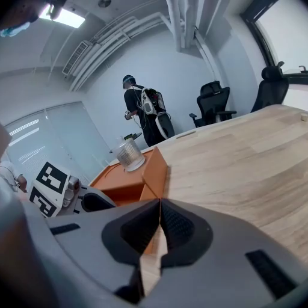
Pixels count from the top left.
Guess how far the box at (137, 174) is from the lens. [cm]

22

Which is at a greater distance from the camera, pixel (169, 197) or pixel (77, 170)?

pixel (77, 170)

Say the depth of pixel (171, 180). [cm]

24

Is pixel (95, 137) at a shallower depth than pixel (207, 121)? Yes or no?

no

